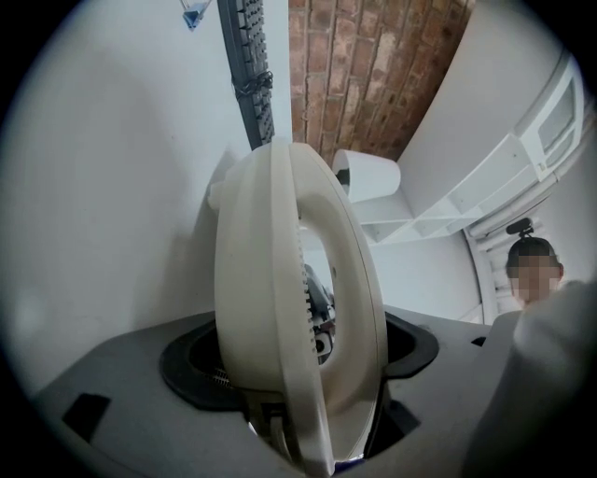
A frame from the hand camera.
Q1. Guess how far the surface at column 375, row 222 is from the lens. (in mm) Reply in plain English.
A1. The distance between the lens and the surface at column 375, row 222 is 444 mm.

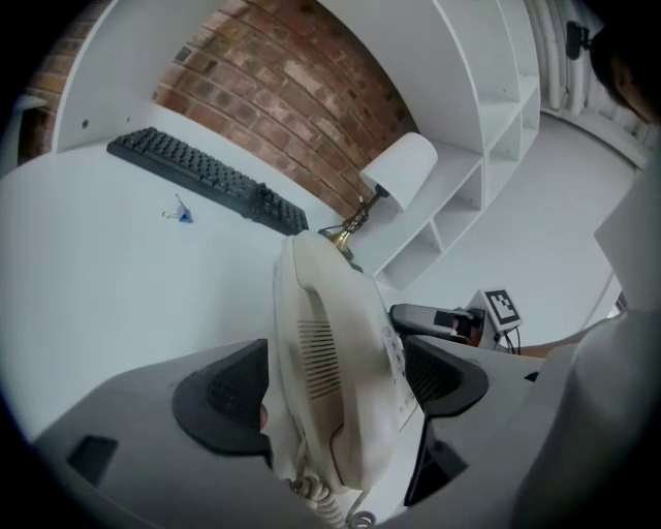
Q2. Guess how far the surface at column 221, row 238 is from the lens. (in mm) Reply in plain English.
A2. The distance between the lens and the surface at column 221, row 238 is 198 mm.

